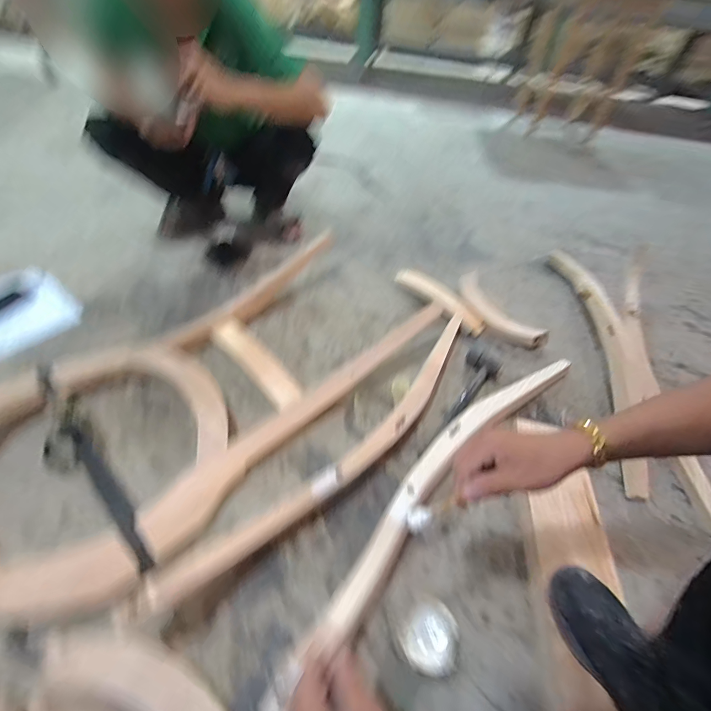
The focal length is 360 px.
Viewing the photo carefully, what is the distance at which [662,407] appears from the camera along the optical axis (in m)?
0.335

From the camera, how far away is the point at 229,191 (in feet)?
3.968

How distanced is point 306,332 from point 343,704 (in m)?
0.739

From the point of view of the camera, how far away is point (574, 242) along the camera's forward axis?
135.0 cm

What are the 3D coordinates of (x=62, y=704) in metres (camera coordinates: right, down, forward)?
(-0.342, 0.408, 0.416)

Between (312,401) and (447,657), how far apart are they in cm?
46.3

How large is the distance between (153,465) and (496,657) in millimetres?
637

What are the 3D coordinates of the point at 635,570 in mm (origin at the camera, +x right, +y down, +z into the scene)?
(476, 366, 605)

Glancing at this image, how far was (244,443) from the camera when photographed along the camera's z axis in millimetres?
669

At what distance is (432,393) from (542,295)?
58.6 cm

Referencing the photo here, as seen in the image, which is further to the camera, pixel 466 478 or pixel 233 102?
pixel 233 102

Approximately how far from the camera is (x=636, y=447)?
336 millimetres

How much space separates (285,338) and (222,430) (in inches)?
11.97

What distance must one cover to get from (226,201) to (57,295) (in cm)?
58.0

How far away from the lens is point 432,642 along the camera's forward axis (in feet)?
1.675

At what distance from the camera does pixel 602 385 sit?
2.875ft

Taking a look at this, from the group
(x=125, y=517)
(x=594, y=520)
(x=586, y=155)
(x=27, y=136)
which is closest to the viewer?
(x=125, y=517)

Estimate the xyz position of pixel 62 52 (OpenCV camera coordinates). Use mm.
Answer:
(-1100, -1139, 1336)

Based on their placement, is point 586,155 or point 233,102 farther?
point 586,155

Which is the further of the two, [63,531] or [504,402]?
[504,402]

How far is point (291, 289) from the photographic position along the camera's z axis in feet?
3.336

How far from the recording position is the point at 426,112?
82.44 inches

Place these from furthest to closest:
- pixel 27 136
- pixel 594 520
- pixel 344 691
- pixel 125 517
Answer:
pixel 27 136 > pixel 594 520 > pixel 125 517 > pixel 344 691
